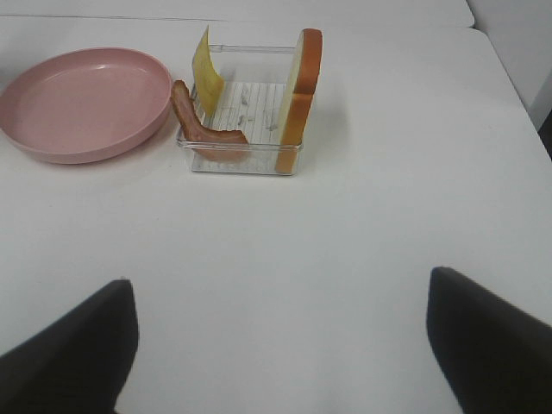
(1) What is the distance that the fingertips are from the bread at x=294, y=109? Measure in inches. Roughly is fine.
Solution: 12
